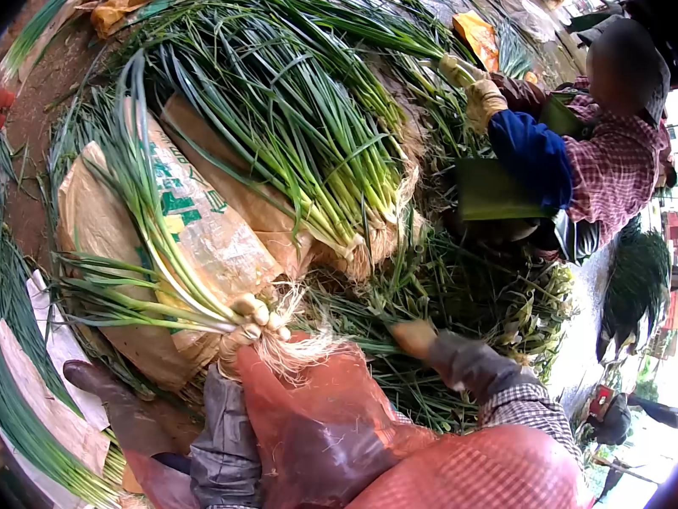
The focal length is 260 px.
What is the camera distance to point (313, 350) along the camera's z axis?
341 mm

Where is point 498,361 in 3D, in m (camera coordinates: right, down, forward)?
(0.263, 0.174, 0.343)

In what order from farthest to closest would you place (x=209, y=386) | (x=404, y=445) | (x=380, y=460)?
(x=209, y=386)
(x=404, y=445)
(x=380, y=460)

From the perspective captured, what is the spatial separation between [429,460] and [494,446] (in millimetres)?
60

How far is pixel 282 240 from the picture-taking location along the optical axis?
1.696ft

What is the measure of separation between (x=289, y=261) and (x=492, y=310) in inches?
21.06

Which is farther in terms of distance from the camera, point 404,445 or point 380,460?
point 404,445

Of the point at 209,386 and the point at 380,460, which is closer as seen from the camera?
the point at 380,460

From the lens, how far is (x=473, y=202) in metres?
0.506

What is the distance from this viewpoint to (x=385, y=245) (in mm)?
571

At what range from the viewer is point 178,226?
38.5cm

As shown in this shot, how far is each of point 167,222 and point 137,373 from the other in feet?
1.510

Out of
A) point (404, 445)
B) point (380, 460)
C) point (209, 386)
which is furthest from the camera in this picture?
point (209, 386)

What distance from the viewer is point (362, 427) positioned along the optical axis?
21.4cm

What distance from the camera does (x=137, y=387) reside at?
46.2cm

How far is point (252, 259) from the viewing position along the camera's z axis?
1.496ft

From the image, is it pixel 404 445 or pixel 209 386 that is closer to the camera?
pixel 404 445

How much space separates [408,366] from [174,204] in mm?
651

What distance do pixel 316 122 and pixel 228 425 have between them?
0.519 meters

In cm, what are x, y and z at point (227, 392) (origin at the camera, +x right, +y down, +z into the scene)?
(-14.4, 18.0, 28.2)

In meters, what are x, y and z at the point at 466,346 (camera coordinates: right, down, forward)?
(0.238, 0.170, 0.421)

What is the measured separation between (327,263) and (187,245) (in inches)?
12.74

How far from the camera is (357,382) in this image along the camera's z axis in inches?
12.23
